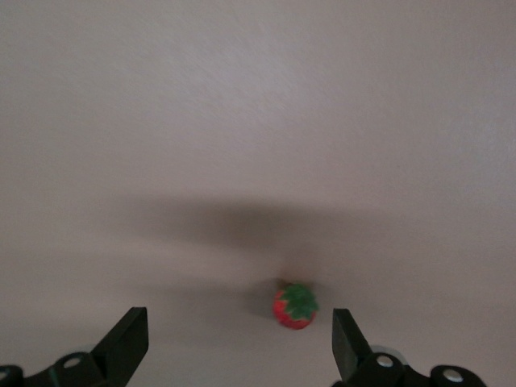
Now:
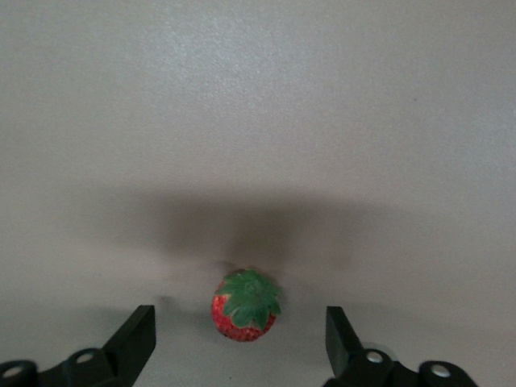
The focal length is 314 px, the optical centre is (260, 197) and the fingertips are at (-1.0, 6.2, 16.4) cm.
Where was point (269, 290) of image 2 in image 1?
[310, 295]
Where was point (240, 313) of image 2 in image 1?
[296, 312]
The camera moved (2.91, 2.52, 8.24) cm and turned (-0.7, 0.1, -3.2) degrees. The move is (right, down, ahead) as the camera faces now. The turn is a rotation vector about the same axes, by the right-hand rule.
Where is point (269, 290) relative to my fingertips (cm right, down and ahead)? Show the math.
In image 1: (310, 295)
Lens distortion: small
With the camera's turn undone = (310, 295) rotated by (0.7, -0.1, 3.2) degrees = (304, 293)
Disparity in x = 304 - 269 = 35 px
Pixels from centre = 304 - 260 = 44 px
Depth = (focal length * move right - pixels from centre * move ahead) / disparity = (314 * 2.91 - 44 * 8.24) / 35 = (913.74 - 362.56) / 35 = 551.18 / 35 = 15.7 cm
Right of the camera = (x - centre x) * depth / focal length = (269 - 260) * 15.7 / 314 = 0.4 cm
Down from the camera = (y - centre y) * depth / focal length = (290 - 197) * 15.7 / 314 = 4.6 cm
From the fingertips = (right, down, depth) - fingertips = (0.4, 4.6, 15.7) - (-1.0, 6.2, 16.4) = (1.4, -1.6, -0.7) cm
Is that point where the fingertips would close? maybe
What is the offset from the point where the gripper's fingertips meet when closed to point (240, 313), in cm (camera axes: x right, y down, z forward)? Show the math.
In image 1: (296, 312)
Lens distortion: small
With the camera's turn undone = (296, 312) rotated by (0.7, -0.1, 3.2) degrees = (289, 309)
Disparity in x = 289 - 240 = 49 px
Pixels from centre = 289 - 260 = 29 px
Depth = (focal length * move right - pixels from centre * move ahead) / disparity = (314 * 2.91 - 29 * 8.24) / 49 = (913.74 - 238.96) / 49 = 674.78 / 49 = 13.8 cm
Right of the camera = (x - centre x) * depth / focal length = (240 - 260) * 13.8 / 314 = -0.9 cm
Down from the camera = (y - centre y) * depth / focal length = (313 - 197) * 13.8 / 314 = 5.1 cm
From the fingertips = (right, down, depth) - fingertips = (-0.9, 5.1, 13.8) - (-1.0, 6.2, 16.4) = (0.1, -1.1, -2.6) cm
Is that point where the fingertips would close? maybe
